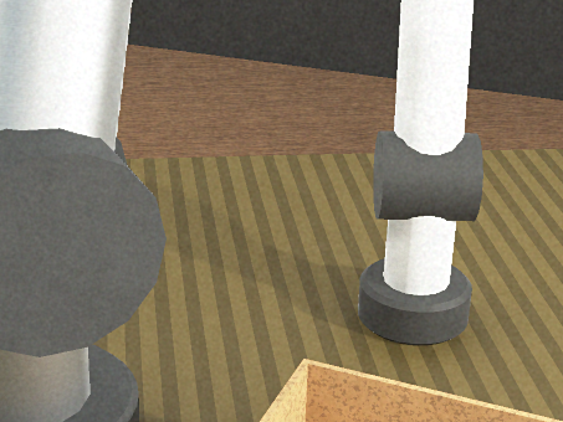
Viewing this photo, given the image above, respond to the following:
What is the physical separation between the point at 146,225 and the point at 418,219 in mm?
296

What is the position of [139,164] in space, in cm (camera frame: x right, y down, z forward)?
(-13.8, -4.5, 113.1)

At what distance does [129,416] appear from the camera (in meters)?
0.709

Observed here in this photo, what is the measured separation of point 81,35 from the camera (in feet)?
1.866

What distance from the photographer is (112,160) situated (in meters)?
0.555

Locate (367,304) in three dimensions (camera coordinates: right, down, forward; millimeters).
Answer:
(63, 69, 857)

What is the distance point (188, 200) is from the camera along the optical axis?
106.1 centimetres

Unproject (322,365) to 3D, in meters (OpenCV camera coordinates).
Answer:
(0.024, 0.092, 0.688)

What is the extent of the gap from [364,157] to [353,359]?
372mm

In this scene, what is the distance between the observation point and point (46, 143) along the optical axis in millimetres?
550

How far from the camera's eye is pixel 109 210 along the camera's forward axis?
56.3cm

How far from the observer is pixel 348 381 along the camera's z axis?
0.684 metres

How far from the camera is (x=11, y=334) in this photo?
567mm

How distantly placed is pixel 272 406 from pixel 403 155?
231 millimetres

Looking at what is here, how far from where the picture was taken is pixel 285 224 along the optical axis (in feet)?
3.360
